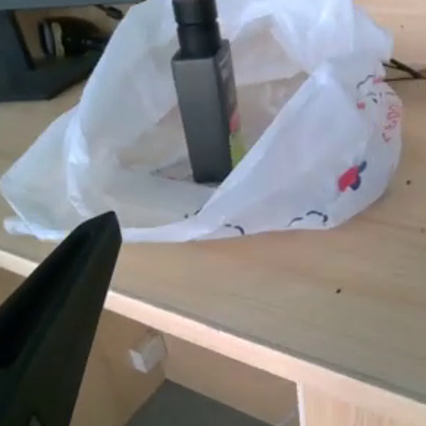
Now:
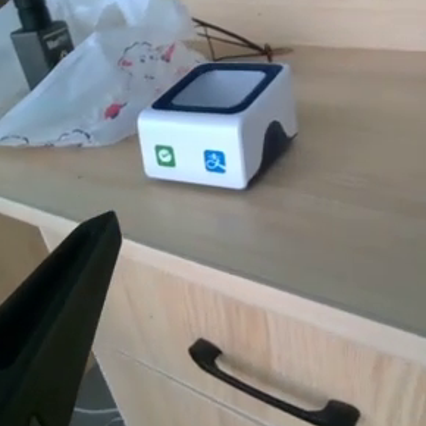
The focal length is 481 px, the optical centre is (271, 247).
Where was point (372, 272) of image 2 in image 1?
out of view
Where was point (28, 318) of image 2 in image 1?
on the gripper
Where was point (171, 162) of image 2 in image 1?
out of view
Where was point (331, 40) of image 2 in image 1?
out of view
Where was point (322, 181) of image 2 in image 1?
out of view
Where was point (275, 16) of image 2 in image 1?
out of view
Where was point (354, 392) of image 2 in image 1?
out of view
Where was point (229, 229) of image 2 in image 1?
out of view
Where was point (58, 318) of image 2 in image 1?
on the gripper
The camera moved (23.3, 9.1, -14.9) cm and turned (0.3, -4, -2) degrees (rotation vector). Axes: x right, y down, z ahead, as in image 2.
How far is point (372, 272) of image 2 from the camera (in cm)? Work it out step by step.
Same point in image 1: out of view, so can't triangulate
Depth ~ 27.9 cm
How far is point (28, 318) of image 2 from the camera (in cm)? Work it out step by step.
Same point in image 1: it moves with the camera, so can't triangulate
Depth ~ 8.6 cm
